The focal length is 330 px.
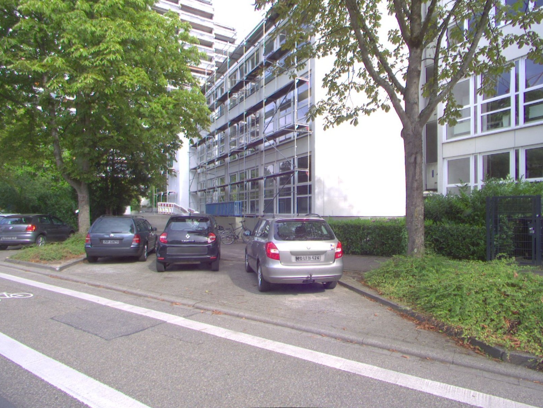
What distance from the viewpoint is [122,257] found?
464 inches

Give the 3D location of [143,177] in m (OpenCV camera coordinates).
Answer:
(-7.89, -1.57, 20.99)

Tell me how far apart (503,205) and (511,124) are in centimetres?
782

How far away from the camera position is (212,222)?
9502 mm

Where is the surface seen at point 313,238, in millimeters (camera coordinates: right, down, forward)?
(1022, 792, 8005)

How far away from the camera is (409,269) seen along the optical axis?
628 centimetres

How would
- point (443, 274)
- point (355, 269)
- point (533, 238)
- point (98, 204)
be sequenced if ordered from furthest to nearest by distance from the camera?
point (98, 204)
point (533, 238)
point (355, 269)
point (443, 274)

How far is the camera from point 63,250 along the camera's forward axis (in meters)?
11.4

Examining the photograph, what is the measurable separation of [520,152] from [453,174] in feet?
11.9

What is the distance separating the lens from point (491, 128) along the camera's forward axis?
16.2 meters

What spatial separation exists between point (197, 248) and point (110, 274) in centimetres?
215

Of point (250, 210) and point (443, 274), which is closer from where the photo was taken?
point (443, 274)

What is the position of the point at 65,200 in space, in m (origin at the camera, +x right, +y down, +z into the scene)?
(-14.62, -0.23, 24.40)

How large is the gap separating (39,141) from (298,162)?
506 inches

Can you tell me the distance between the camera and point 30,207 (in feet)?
95.2

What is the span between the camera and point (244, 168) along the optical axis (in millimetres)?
22308

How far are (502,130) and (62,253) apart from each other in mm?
18143

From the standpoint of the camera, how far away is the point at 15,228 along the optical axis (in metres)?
14.1

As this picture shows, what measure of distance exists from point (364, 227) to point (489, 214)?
12.8ft

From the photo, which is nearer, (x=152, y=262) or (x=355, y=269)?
(x=355, y=269)

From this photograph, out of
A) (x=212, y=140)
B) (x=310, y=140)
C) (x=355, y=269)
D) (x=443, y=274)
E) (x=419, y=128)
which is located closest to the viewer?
(x=443, y=274)

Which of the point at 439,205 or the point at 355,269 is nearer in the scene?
the point at 355,269

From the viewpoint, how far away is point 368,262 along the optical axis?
33.6 ft
